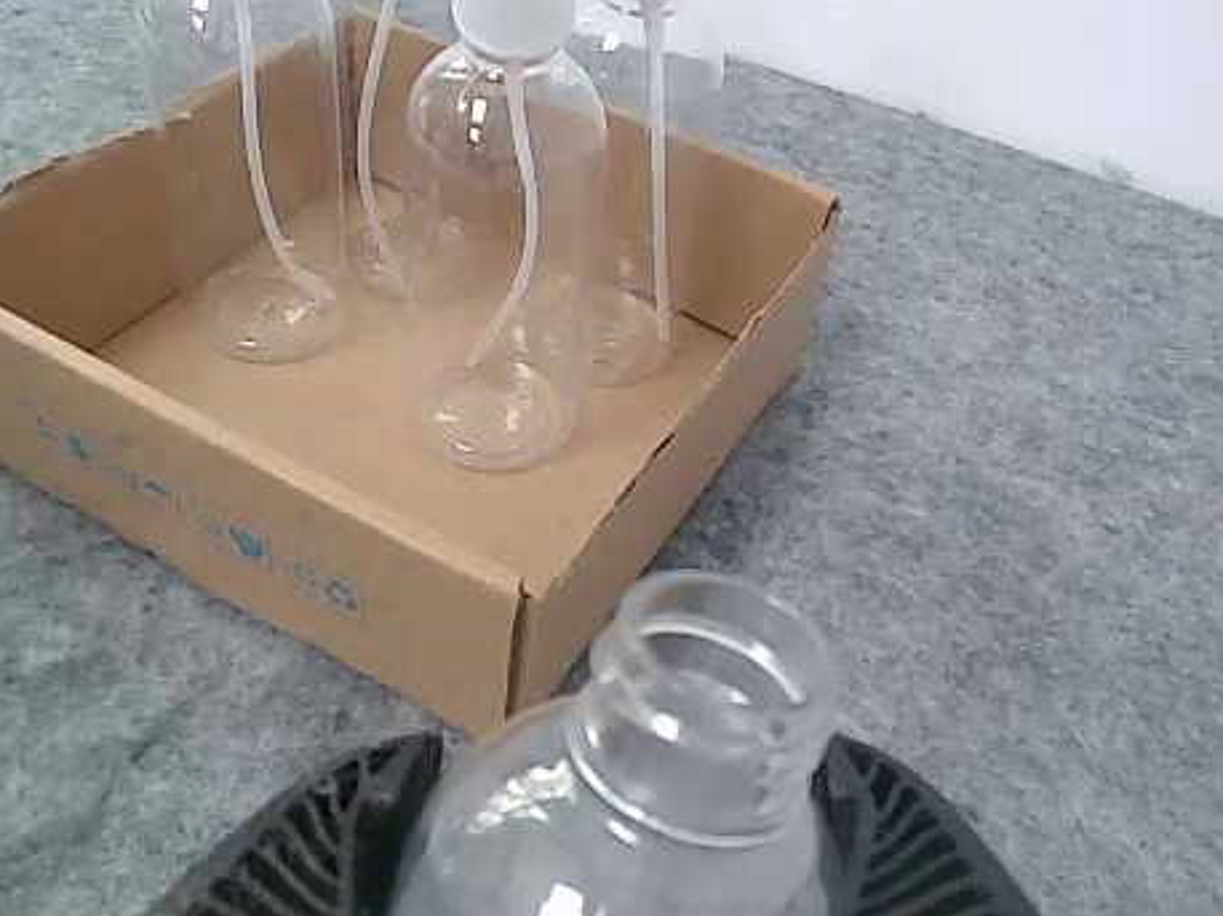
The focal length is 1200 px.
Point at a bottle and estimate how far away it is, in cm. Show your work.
Location: (233, 6)
Edge pixels: (156, 122), (337, 107)
Size in the image = √((337 − 156)² + (122 − 107)²) = 182 px
Actual size ≈ 4.1 cm
Depth = focal length × actual size ÷ size in the image = 1200 × 4.1 ÷ 182 = 27.0 cm
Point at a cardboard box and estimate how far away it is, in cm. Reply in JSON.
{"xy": [281, 484], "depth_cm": 21.9}
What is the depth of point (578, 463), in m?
0.304
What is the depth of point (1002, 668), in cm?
27.7
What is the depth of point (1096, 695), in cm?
27.5
